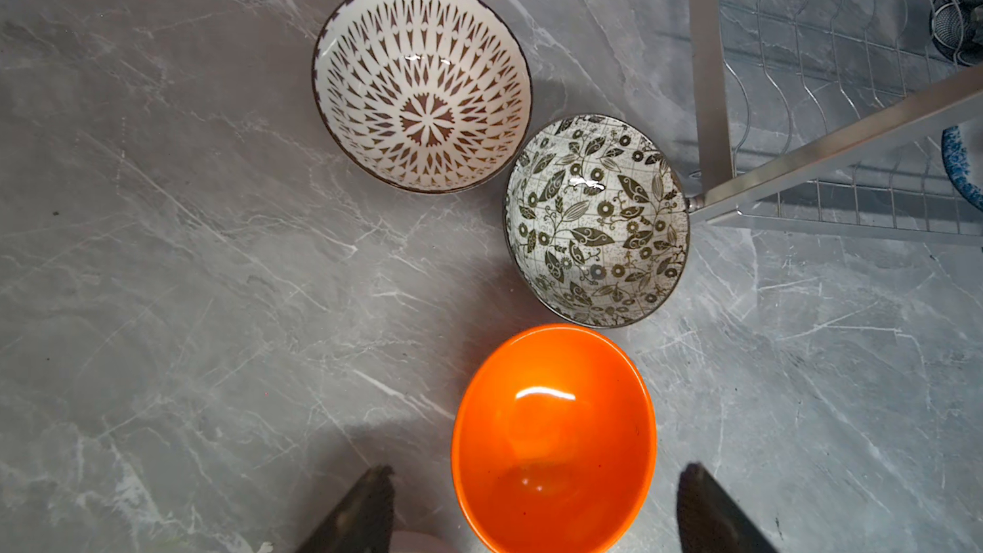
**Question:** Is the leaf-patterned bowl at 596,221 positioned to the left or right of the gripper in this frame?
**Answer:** I'm going with right.

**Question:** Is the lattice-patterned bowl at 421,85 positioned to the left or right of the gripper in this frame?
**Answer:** I'm going with left.

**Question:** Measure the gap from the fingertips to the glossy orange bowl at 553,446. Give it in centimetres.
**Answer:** The glossy orange bowl at 553,446 is 18.2 centimetres away.

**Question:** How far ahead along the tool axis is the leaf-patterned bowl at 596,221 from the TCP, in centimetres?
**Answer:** About 21.3 centimetres along the axis.

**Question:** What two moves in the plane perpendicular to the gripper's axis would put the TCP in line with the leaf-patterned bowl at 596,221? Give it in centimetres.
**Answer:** It's 4.0 centimetres right and 3.8 centimetres down in the gripper's frame.

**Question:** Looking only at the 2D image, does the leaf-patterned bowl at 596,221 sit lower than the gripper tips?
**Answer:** No.

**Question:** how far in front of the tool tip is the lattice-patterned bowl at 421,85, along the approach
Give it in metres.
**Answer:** 0.225 metres from the fingertips.

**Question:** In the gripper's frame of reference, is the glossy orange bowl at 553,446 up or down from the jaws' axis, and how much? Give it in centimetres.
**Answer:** The up/down offset of the glossy orange bowl at 553,446 from the tool axis, in the gripper frame, is 13.5 centimetres down.

